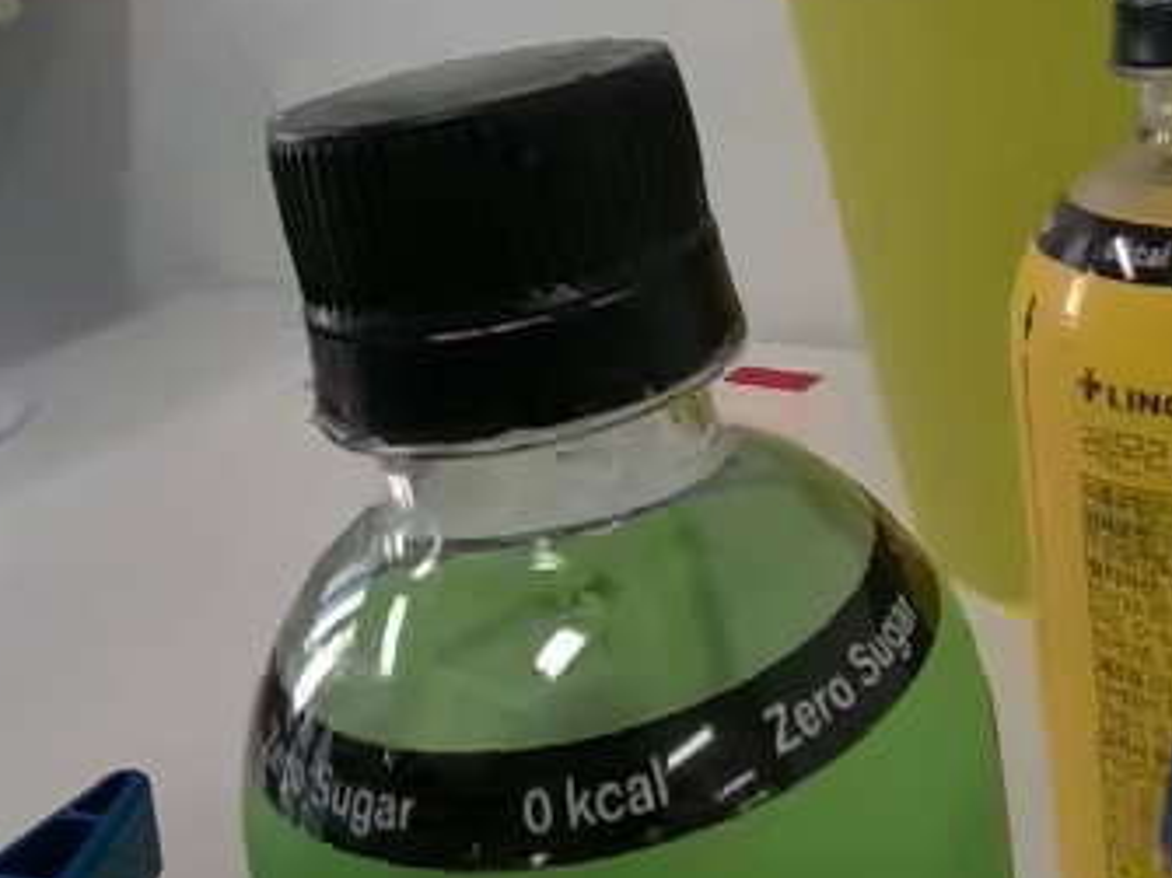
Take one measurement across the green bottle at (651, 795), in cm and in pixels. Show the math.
Physical size ≈ 5.8 cm
Edge pixels: (247, 837), (999, 760)
Size in the image = sqrt((999 - 247)^2 + (837 - 760)^2) = 756 px
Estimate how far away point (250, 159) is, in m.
0.85
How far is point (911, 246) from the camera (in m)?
0.37
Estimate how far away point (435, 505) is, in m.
0.10
